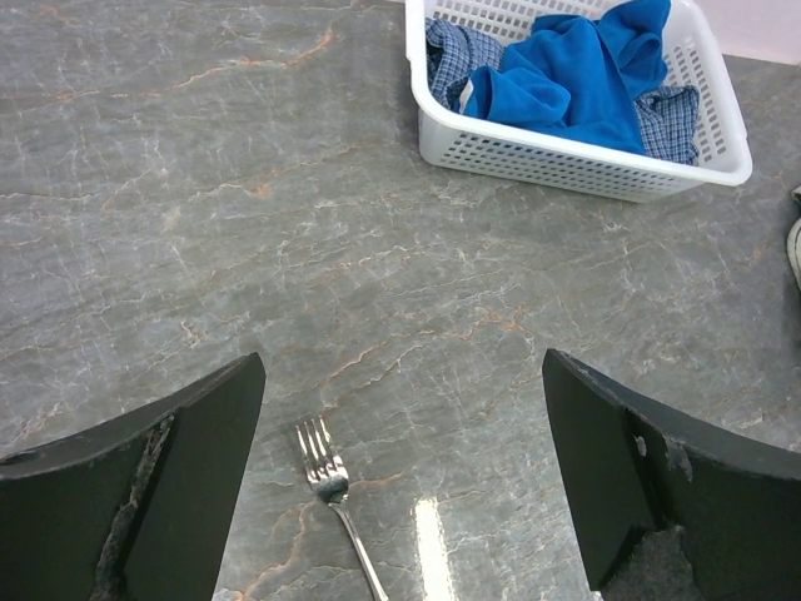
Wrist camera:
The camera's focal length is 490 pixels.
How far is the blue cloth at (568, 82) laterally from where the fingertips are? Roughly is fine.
16 centimetres right

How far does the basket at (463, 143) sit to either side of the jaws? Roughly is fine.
5 centimetres right

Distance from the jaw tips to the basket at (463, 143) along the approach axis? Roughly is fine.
30 centimetres

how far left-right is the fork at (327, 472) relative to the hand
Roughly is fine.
6 centimetres left

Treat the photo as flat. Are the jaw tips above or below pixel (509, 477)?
above

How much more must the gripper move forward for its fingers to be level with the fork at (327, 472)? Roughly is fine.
5 centimetres

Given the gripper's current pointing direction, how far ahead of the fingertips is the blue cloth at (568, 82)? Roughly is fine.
40 centimetres

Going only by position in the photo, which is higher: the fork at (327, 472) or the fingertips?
the fingertips

